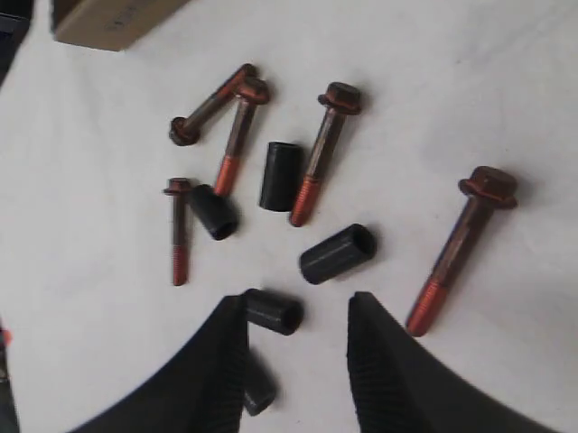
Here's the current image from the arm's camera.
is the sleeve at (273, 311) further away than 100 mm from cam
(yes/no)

yes

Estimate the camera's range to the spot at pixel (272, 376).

It's roughly 259 mm from the lens.

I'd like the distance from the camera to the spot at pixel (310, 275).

219 mm from the camera.

